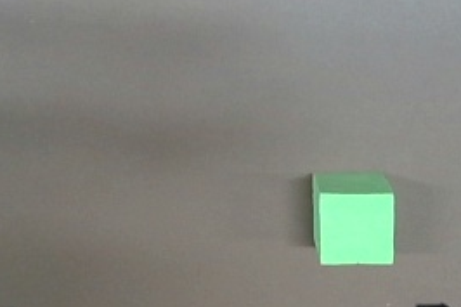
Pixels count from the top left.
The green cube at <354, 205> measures 6.3 centimeters across.
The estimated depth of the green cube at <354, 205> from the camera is 52.9 centimeters.
